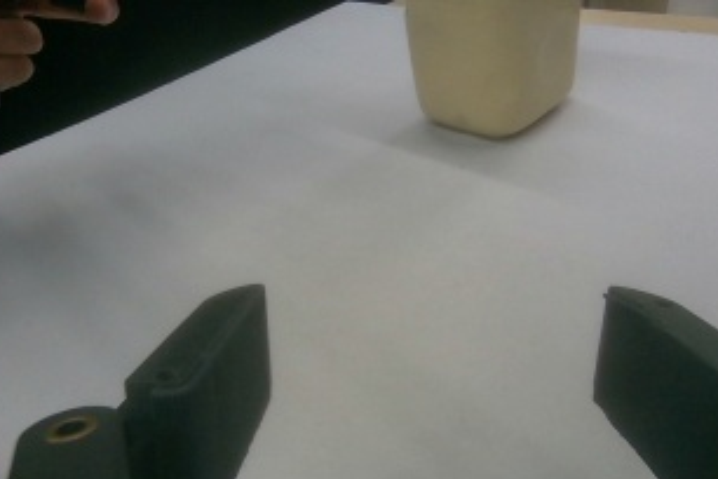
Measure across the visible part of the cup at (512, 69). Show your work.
Physical span ≈ 9.8 cm
Opposite edges: (414, 69), (573, 69)
Apparent span = 573 - 414 = 159 px
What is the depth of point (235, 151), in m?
0.373
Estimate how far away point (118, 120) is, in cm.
45.8
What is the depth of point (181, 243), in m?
0.295
